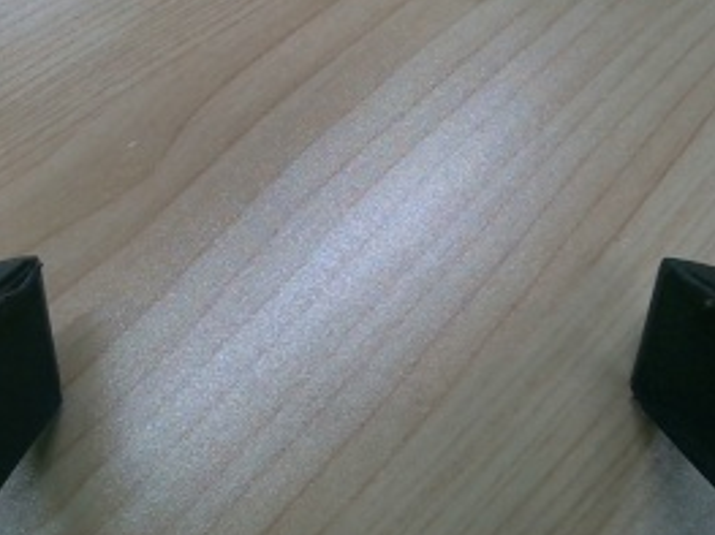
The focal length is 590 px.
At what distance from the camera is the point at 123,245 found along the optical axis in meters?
0.101

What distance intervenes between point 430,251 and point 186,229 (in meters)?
0.044

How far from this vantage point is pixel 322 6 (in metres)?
0.130

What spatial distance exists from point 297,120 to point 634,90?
69 millimetres

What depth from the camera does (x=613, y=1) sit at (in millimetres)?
137

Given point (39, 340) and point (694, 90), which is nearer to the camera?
point (39, 340)

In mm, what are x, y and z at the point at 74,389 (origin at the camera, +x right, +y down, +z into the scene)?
(-45, 20, 90)

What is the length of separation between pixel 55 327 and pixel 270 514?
1.85 inches

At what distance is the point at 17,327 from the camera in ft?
0.227

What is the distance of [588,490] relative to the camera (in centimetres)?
9.2

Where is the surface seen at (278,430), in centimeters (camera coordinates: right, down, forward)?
(-1.2, 2.6, 9.1)

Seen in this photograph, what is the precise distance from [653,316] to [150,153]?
3.50 inches

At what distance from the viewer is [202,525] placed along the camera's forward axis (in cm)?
8.4

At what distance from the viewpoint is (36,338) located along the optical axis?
7.3 centimetres

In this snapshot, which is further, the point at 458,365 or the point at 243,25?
the point at 243,25

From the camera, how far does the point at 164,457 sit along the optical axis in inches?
3.43

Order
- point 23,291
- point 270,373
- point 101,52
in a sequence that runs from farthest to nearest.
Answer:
point 101,52
point 270,373
point 23,291

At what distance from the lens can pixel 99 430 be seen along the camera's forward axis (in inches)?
3.46

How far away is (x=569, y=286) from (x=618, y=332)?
1.1 centimetres

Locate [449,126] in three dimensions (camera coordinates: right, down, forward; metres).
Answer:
(0.018, -0.028, 0.119)

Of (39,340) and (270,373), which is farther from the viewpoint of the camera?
(270,373)

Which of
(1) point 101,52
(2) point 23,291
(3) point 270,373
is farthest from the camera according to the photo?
(1) point 101,52

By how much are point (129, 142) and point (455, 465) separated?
83mm
